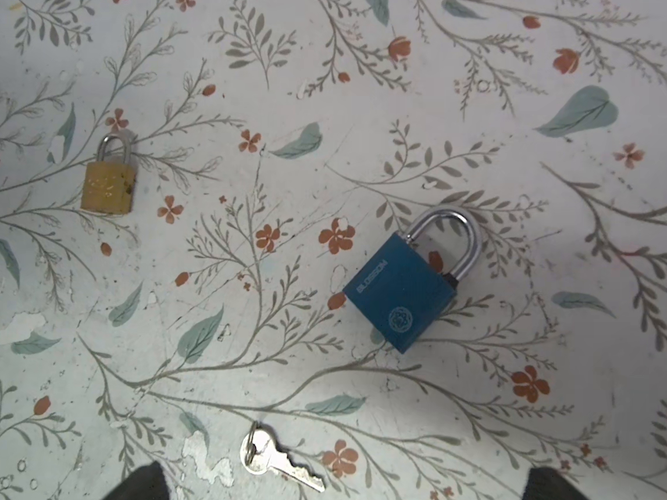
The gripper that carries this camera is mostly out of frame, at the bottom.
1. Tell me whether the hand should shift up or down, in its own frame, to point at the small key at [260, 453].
Down
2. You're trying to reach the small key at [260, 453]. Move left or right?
Left
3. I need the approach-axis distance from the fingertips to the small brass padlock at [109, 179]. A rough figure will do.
14 centimeters
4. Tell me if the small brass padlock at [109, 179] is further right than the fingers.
Nope
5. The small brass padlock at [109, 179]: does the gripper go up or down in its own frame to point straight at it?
Up
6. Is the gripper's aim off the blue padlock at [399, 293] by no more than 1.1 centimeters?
Nope
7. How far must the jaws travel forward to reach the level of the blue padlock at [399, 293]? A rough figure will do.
8 centimeters
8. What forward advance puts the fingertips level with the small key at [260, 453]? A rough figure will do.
7 centimeters
